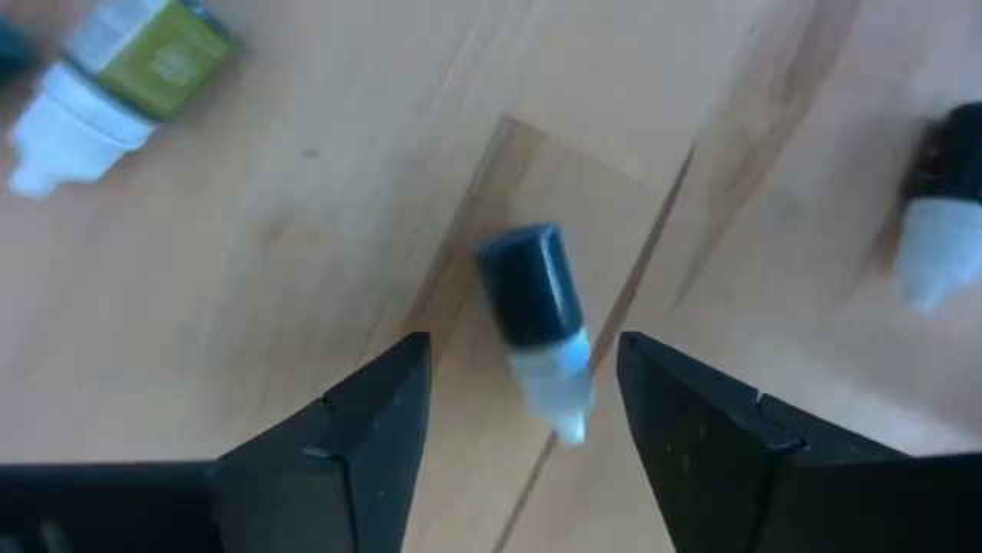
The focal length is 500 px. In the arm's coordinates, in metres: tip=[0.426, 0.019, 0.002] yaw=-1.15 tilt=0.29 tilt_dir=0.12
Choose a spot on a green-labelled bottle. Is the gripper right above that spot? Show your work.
Green-labelled bottle: at (121, 66)
Where the gripper would land: (538, 360)
Error right in the picture ≈ -0.075 m
Error up in the picture ≈ 0.057 m
Picture right, in the arm's axes = (cos(yaw), sin(yaw)) = (cos(-1.15), sin(-1.15)) = (0.408, -0.913)
Picture up, in the arm's axes = (-sin(yaw), cos(yaw)) = (0.913, 0.408)
Move = error right × picture right + error up × picture up = -0.075 × (0.408, -0.913) + 0.057 × (0.913, 0.408) = (0.021, 0.092) m
Target = tip + move = (0.426, 0.019) + (0.021, 0.092) = (0.447, 0.111) m
Length of the move = √(0.021² + 0.092²) = 0.094 m
Lined up (within 0.02 m)? 0.094 ≥ 0.02, so no
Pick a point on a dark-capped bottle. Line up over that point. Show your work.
Dark-capped bottle: at (537, 326)
Where the gripper would land: (538, 360)
Error right in the picture ≈ -0.001 m
Error up in the picture ≈ 0.009 m
Picture right, in the arm's axes = (cos(yaw), sin(yaw)) = (cos(-1.15), sin(-1.15)) = (0.408, -0.913)
Picture up, in the arm's axes = (-sin(yaw), cos(yaw)) = (0.913, 0.408)
Move = error right × picture right + error up × picture up = -0.001 × (0.408, -0.913) + 0.009 × (0.913, 0.408) = (0.008, 0.005) m
Target = tip + move = (0.426, 0.019) + (0.008, 0.005) = (0.434, 0.024) m
Length of the move = √(0.008² + 0.005²) = 0.009 m
Already lined up (within 0.02 m)? 0.009 < 0.02, so yes
